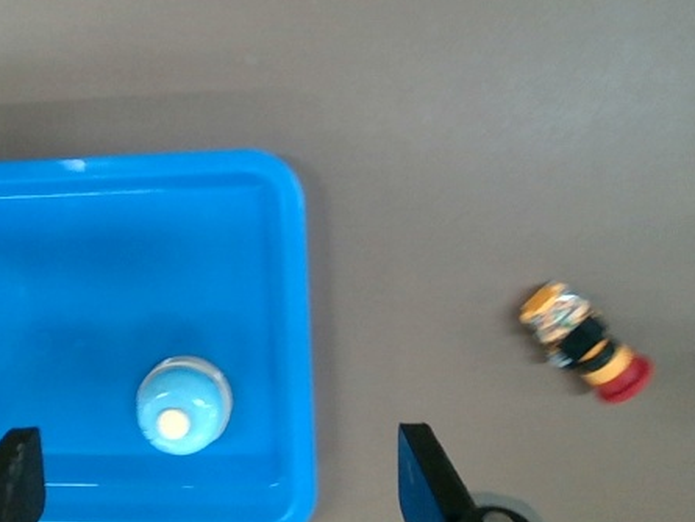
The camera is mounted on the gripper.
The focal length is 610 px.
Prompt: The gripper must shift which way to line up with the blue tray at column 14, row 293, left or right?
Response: Left

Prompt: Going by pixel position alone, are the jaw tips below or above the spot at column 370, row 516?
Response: Above

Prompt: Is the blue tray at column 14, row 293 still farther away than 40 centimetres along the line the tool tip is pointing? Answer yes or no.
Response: No

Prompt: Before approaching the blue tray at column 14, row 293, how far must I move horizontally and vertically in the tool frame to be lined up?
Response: Left: 16.3 centimetres, down: 2.6 centimetres

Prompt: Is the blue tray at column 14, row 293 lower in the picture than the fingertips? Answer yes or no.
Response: No

